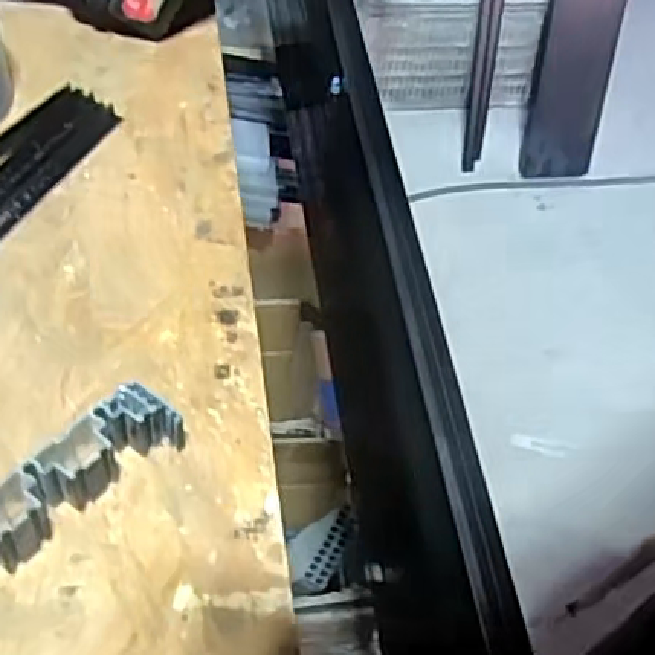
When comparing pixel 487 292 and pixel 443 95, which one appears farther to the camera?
pixel 443 95

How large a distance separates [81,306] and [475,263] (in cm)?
154.7

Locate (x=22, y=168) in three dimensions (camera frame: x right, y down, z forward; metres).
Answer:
(-0.209, -0.108, 0.599)

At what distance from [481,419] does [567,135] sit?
2.672ft

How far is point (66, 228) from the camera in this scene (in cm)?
57.2

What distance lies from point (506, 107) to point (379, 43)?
15.17 inches

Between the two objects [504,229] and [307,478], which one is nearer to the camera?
[307,478]

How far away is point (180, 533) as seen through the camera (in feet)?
1.440

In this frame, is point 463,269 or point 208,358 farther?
point 463,269

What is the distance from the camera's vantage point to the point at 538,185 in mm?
2157

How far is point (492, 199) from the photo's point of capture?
2.129 meters

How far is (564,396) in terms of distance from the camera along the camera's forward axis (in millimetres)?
1725

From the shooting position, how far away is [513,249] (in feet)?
6.667

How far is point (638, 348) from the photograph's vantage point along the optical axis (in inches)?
72.64

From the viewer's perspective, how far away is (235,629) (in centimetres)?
40.5

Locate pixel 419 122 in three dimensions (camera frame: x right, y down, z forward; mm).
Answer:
(234, -522, 2309)

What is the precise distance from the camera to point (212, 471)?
463 mm

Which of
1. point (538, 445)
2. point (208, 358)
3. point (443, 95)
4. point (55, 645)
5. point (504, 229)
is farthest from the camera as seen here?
point (443, 95)

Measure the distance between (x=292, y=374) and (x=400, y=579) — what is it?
1.227ft

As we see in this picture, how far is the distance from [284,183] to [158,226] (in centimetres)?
72.9

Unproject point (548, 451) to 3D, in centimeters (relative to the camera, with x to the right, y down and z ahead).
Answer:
(41.8, 23.5, 164.1)

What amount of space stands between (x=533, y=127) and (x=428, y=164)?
1.072 feet

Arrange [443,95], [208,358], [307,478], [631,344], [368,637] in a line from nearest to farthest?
[208,358], [368,637], [307,478], [631,344], [443,95]
